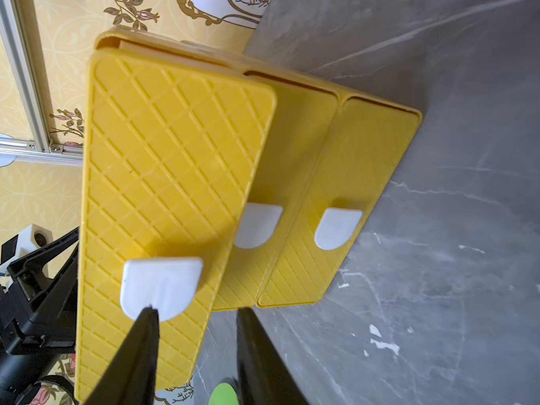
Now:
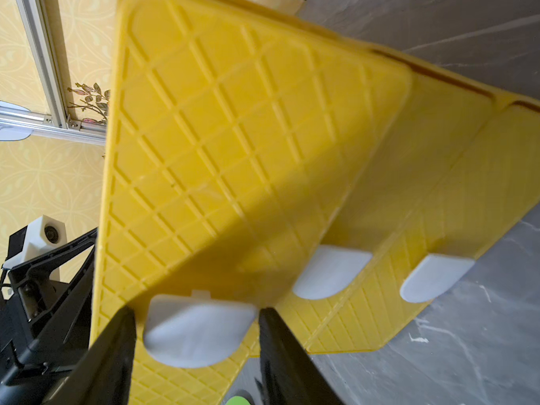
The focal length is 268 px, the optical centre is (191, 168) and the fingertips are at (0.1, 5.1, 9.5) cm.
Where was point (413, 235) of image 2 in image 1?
[316, 197]
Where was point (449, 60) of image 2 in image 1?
[345, 73]
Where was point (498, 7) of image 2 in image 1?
[368, 35]
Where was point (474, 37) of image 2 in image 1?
[357, 56]
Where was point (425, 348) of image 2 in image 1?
[347, 291]
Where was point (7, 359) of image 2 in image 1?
[11, 333]
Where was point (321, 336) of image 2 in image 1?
[268, 289]
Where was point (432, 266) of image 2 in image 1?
[332, 217]
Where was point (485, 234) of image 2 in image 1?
[367, 193]
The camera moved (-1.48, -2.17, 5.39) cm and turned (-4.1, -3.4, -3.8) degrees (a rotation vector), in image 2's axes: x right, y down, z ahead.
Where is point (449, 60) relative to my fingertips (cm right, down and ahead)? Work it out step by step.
Match in image 1: (345, 73)
Lens distortion: small
Corrected for the turn = (345, 73) rotated by (4.1, 3.4, 3.8) degrees = (379, 58)
Shift in x = 379 - 449 = -70 px
Pixels from centre = 379 - 191 = 188 px
Depth = (focal length * move right - pixels from centre * move ahead) / shift = (268 * (-1.48) - 188 * 5.39) / (-70) = (-396.64 - 1013.32) / (-70) = -1409.96 / (-70) = 20.1 cm
Right of the camera ≈ 19.4 cm
Down from the camera ≈ -7.6 cm
From the fingertips = (right, down, depth) - fingertips = (19.4, -7.6, 20.1) - (0.1, 5.1, 9.5) = (19.3, -12.7, 10.6) cm
Would the fingertips close on that exact spot? no
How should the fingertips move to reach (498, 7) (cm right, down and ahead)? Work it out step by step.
Match in image 1: (368, 35)
Lens distortion: small
Corrected for the turn = (368, 35) rotated by (4.1, 3.4, 3.8) degrees = (409, 17)
Shift in x = 409 - 498 = -89 px
Pixels from centre = 409 - 191 = 218 px
Depth = (focal length * move right - pixels from centre * move ahead) / shift = (268 * (-1.48) - 218 * 5.39) / (-89) = (-396.64 - 1175.02) / (-89) = -1571.66 / (-89) = 17.7 cm
Right of the camera ≈ 20.4 cm
Down from the camera ≈ -10.0 cm
From the fingertips = (right, down, depth) - fingertips = (20.4, -10.0, 17.7) - (0.1, 5.1, 9.5) = (20.3, -15.1, 8.2) cm
Would the fingertips close on that exact spot? no
